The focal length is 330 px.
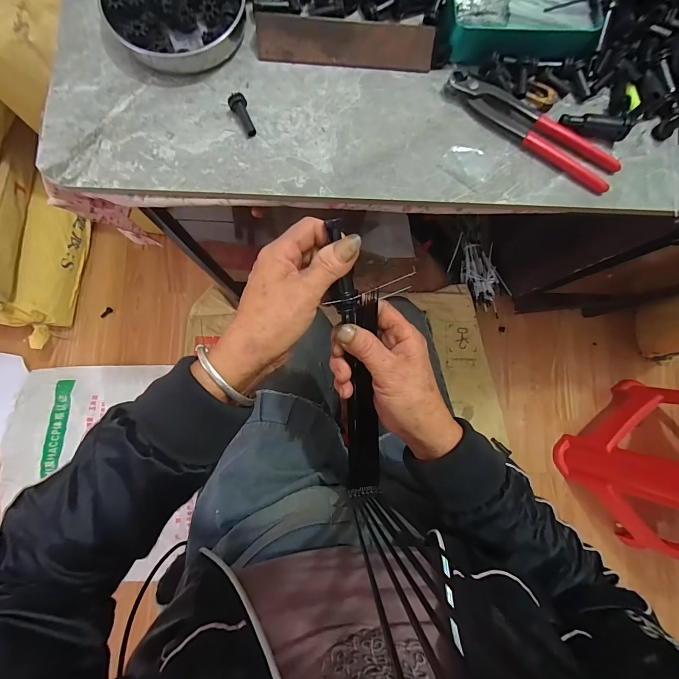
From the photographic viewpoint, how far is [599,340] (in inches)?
45.29

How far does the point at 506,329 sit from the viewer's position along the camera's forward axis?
3.663 feet

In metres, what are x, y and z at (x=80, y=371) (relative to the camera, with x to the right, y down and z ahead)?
(-0.846, 0.103, 1.085)

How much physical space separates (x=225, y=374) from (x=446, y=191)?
28.2cm

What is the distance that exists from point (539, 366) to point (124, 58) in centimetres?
125.9

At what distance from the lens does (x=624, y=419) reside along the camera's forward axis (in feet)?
3.19

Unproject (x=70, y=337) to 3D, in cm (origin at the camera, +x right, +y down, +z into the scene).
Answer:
(-86.9, -0.6, 107.4)

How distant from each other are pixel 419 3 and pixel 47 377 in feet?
4.30

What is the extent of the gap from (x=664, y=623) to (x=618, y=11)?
5.705 feet

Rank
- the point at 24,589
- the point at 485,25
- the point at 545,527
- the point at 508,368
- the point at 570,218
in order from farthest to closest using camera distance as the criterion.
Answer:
1. the point at 508,368
2. the point at 570,218
3. the point at 485,25
4. the point at 545,527
5. the point at 24,589

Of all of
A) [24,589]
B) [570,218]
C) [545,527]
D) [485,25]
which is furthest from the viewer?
[570,218]

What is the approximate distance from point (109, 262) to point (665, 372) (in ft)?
6.29

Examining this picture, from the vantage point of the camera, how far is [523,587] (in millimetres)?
213

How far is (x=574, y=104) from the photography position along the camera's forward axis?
0.36 m

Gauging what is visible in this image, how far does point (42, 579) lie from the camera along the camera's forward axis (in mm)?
194

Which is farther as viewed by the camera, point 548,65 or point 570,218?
point 570,218

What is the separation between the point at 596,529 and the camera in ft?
3.61

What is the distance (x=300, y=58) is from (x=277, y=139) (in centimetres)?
9.4

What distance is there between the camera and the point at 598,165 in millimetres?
352

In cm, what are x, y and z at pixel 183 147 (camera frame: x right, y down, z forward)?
(-15.8, -19.5, 33.7)

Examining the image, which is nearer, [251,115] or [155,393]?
[155,393]

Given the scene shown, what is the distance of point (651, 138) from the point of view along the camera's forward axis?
35.7cm
